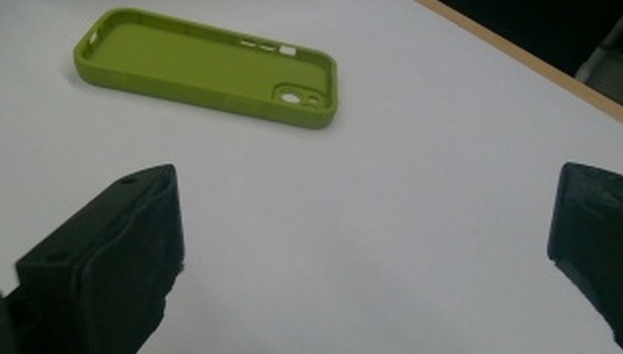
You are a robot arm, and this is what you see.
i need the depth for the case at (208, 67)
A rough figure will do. approx. 276mm
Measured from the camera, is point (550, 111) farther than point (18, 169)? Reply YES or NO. YES
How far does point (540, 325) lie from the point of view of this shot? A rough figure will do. approx. 197mm
